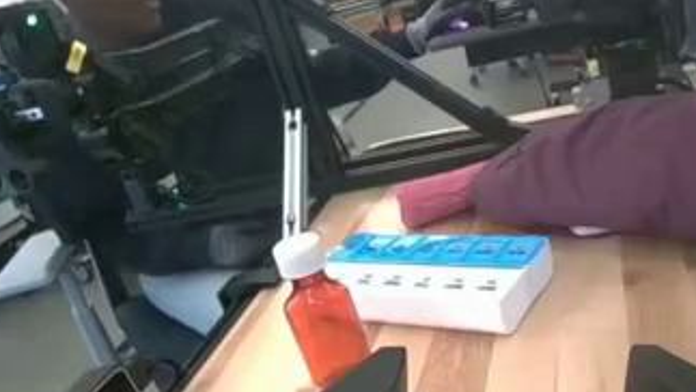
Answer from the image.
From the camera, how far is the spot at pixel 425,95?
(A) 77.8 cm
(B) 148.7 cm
(A)
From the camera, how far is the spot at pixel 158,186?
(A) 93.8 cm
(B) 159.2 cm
(A)
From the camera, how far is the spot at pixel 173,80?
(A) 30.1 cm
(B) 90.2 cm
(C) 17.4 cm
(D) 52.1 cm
(B)
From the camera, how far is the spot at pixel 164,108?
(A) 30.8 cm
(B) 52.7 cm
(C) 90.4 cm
(C)
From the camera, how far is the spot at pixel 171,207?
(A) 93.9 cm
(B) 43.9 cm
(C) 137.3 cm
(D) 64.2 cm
(A)
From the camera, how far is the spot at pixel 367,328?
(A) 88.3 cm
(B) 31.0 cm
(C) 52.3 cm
(C)
